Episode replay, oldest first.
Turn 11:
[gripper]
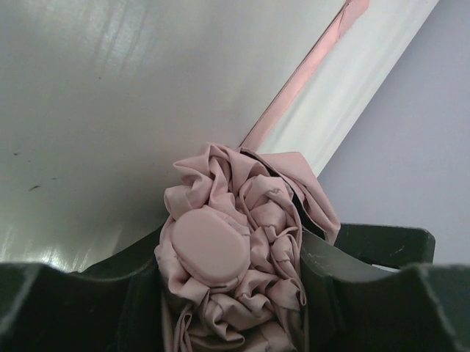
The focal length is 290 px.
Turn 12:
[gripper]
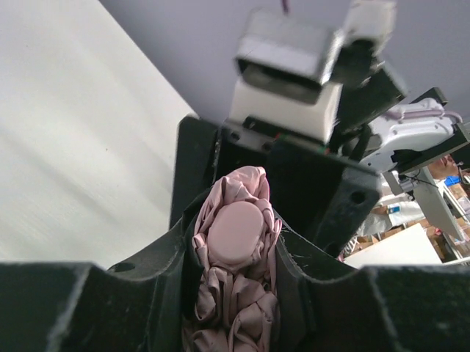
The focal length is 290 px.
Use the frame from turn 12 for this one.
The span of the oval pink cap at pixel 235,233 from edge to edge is 0.018 m.
